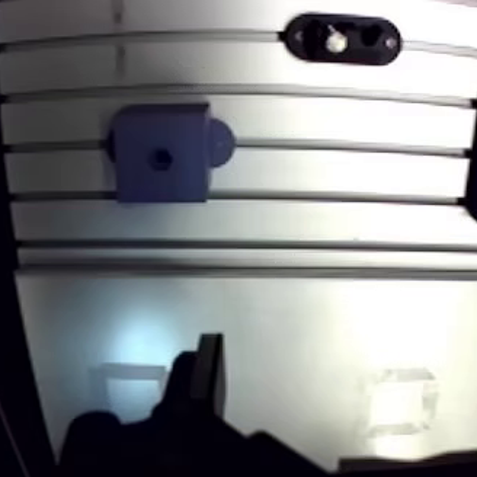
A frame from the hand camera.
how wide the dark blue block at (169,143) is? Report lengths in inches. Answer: 3.1
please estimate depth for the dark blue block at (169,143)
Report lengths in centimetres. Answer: 43.2
